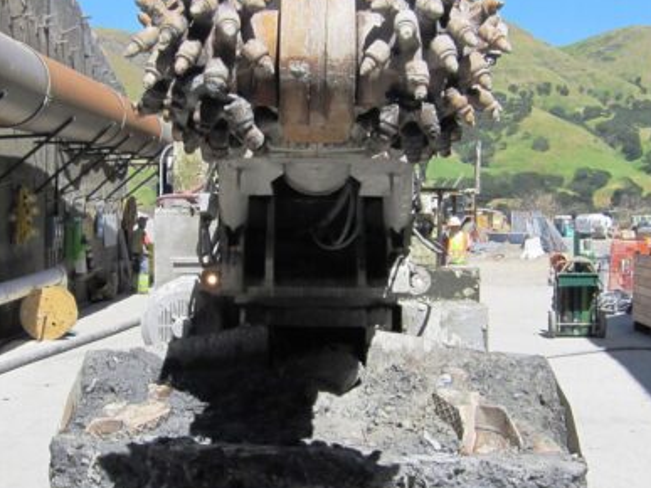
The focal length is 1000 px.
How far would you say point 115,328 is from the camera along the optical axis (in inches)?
678

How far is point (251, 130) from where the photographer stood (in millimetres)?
3973

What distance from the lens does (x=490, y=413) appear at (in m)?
6.08

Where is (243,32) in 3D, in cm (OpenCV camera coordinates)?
(-33, -84, 393)

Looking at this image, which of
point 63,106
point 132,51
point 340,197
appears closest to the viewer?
point 132,51

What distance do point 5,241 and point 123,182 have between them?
8760 millimetres

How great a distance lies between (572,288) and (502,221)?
4291cm

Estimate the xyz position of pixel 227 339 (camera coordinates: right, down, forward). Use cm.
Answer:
(-66, 64, 674)

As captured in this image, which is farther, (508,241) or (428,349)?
(508,241)

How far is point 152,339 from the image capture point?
8.61 m

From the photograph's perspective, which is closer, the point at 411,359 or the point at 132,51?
the point at 132,51

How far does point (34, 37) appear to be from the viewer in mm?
18474

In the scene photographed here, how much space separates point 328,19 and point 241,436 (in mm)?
2733

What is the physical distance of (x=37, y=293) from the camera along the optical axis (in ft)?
52.2

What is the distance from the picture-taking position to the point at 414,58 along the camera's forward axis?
3885 millimetres

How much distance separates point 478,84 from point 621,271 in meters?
24.7

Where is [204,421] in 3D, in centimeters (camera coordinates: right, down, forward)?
(-72, 105, 596)

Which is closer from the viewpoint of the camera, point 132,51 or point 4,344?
point 132,51

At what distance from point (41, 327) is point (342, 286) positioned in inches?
421

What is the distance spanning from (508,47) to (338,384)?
2853 millimetres

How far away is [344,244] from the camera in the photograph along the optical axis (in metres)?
6.17

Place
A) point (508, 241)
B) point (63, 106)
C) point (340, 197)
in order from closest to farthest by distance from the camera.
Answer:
1. point (340, 197)
2. point (63, 106)
3. point (508, 241)

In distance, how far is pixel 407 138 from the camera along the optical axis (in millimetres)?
4106
